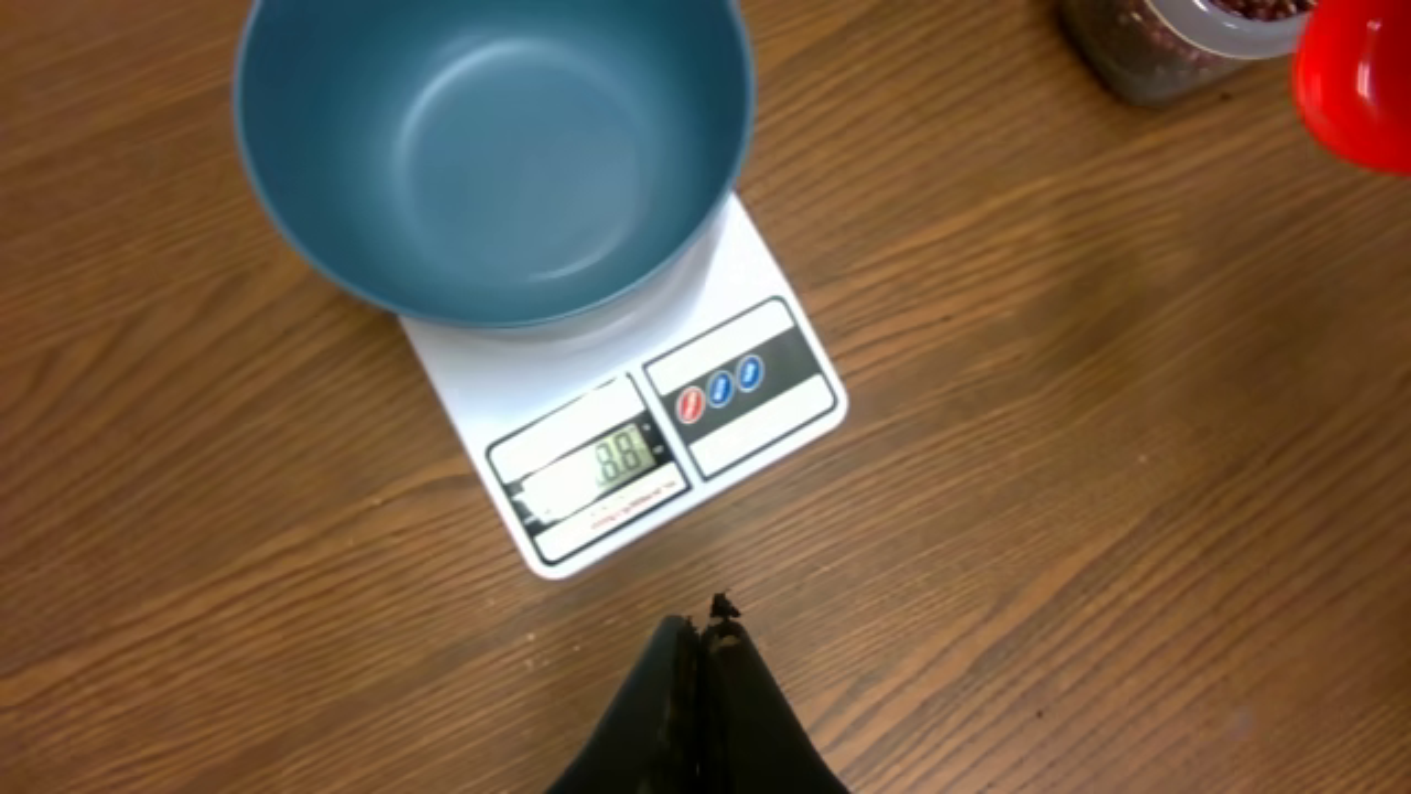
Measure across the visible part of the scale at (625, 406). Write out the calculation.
Actual size ≈ 15.1 cm
Edges: (470, 455), (788, 288)
Size in the image = √((788 − 470)² + (455 − 288)²) = 359 px
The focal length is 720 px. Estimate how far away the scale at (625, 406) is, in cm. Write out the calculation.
Distance from the camera = focal length × actual size / size in the image = 720 × 15.1 / 359 = 30.3 cm
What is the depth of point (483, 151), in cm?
29.3
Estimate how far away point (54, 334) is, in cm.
30.9
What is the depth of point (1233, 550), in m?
0.33
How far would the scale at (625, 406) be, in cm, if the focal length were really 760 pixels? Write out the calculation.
Distance from the camera = focal length × actual size / size in the image = 760 × 15.1 / 359 = 32.0 cm
